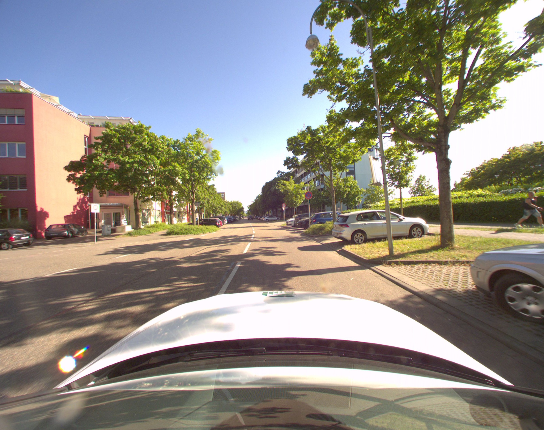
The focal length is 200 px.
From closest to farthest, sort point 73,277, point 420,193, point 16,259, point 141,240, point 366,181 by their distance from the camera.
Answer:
point 73,277
point 16,259
point 141,240
point 420,193
point 366,181

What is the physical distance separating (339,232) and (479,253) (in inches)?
235

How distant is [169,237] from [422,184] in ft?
138

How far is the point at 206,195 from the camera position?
42.3 metres

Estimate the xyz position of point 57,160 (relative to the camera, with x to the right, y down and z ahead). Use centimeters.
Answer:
(-2550, -609, 2378)

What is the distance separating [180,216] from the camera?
1942 inches

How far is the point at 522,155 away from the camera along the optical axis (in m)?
21.2

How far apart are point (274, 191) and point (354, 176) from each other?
63.3 feet

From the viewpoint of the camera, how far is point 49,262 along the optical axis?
27.4 feet

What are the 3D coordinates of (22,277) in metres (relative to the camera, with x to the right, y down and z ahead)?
(-7.60, 1.88, 6.11)

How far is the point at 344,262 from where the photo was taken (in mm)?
6334

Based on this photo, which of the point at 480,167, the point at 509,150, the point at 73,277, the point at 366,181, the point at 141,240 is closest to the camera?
the point at 73,277

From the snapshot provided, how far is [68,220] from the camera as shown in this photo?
24844mm

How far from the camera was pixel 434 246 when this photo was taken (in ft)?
21.8

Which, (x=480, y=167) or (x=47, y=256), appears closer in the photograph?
(x=47, y=256)

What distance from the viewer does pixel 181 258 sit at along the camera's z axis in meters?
7.80

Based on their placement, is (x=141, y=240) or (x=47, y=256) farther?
(x=141, y=240)

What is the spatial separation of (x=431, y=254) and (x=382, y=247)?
1.57 metres

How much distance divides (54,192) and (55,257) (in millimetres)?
20469

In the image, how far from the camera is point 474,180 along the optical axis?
25.8 metres

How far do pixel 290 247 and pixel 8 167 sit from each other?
3101 centimetres

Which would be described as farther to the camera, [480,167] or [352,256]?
[480,167]

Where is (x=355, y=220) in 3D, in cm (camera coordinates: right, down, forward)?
(357, 28, 908)
